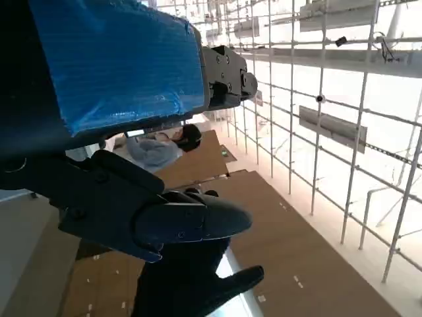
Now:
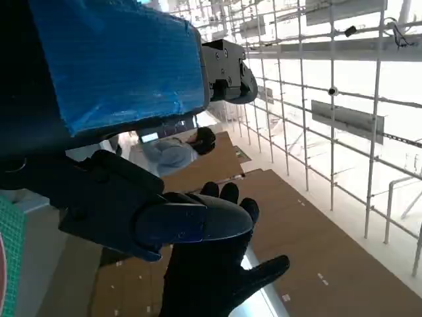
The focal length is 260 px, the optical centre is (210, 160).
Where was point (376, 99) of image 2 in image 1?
[361, 109]
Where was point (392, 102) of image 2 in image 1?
[375, 114]
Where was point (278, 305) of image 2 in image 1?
[253, 305]
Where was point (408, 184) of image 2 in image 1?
[385, 194]
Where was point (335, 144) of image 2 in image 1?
[319, 150]
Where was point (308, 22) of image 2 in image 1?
[301, 29]
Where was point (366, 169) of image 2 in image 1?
[346, 177]
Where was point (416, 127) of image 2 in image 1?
[396, 139]
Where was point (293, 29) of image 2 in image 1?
[287, 34]
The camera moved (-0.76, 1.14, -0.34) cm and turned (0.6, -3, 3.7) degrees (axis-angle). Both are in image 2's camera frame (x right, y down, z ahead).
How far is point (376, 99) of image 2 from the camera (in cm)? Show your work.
Same point in image 1: (361, 109)
Lens distortion: small
With the camera's turn undone = (361, 109) rotated by (-0.6, 3, -3.7) degrees = (376, 100)
Disparity in y = 100 - 99 = 1 px, too small to triangulate
Depth ≈ 246.0 cm
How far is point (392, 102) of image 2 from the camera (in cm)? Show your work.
Same point in image 1: (375, 114)
Lens distortion: small
With the camera's turn undone = (375, 114) rotated by (-0.6, 3, -3.7) degrees = (391, 104)
Disparity in y = 104 - 102 = 2 px, too small to triangulate
Depth ≈ 233.6 cm
